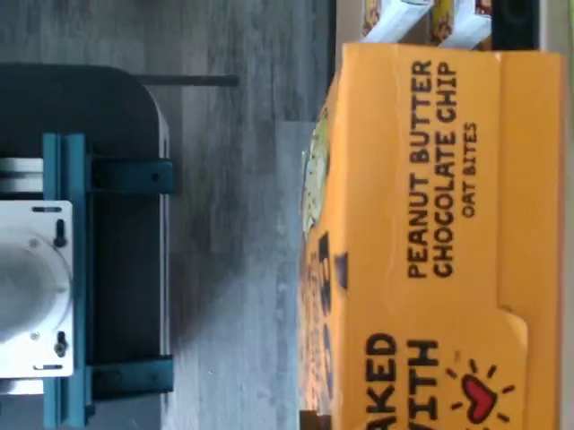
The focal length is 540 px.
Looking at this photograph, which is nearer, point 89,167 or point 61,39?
point 89,167

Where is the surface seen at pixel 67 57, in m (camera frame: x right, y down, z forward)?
(-0.406, -0.299, 0.975)

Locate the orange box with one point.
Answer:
(430,243)

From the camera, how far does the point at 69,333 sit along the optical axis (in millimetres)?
585

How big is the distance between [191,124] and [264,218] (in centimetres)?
21.8

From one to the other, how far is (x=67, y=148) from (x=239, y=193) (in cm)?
43.2

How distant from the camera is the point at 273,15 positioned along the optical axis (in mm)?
1016

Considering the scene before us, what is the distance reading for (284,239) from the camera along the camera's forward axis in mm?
1009

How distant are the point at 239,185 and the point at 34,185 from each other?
16.23 inches

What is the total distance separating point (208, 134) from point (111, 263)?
0.407 metres

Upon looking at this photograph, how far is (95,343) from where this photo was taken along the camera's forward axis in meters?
0.652

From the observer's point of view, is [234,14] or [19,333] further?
[234,14]

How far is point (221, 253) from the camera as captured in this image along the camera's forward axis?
996mm

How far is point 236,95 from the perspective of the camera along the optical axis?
1.005 metres

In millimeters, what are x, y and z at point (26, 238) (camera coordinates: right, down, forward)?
(-282, 15, 573)

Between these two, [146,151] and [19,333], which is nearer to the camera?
[19,333]

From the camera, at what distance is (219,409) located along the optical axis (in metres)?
0.988

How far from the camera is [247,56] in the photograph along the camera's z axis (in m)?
1.009
